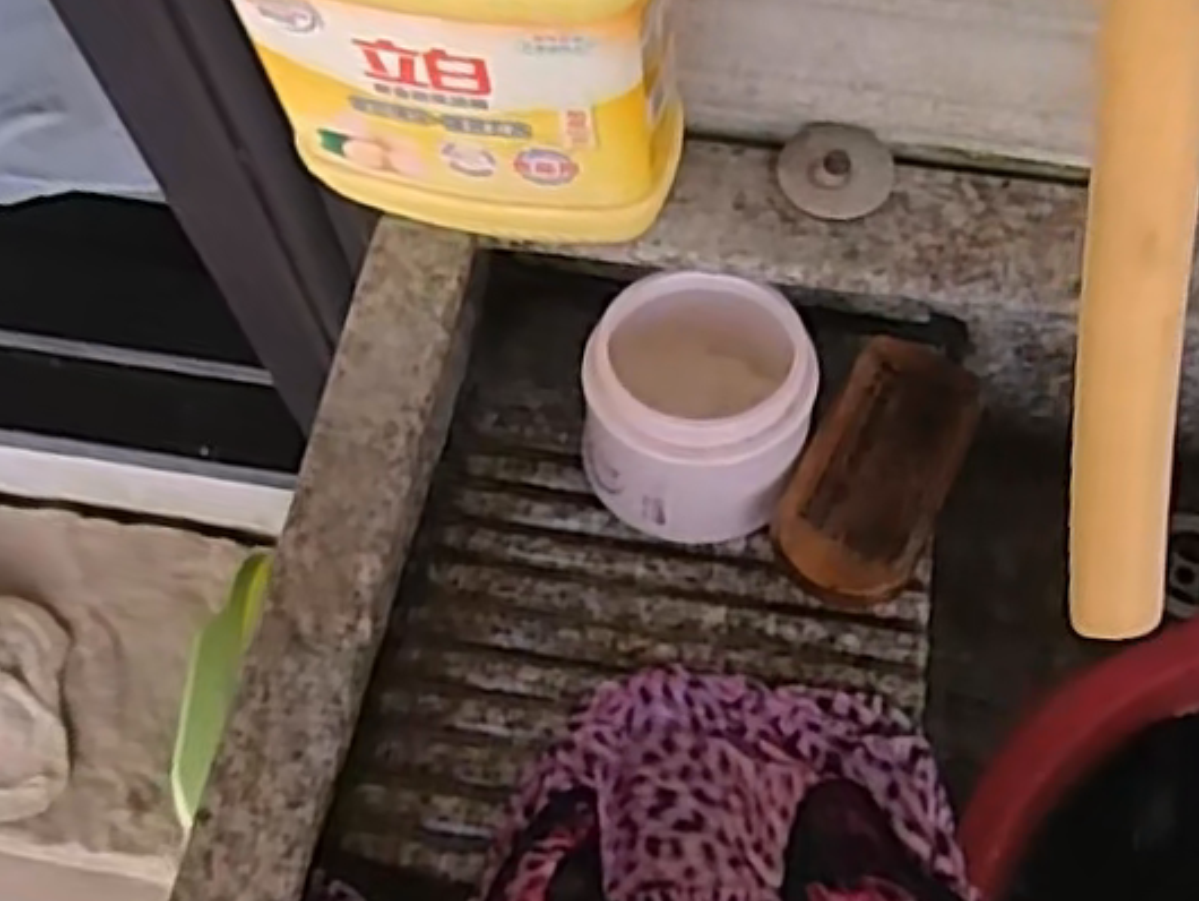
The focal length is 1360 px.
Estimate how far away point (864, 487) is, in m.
0.565
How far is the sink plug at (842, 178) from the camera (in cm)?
55.7
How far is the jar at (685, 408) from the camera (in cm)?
57.3
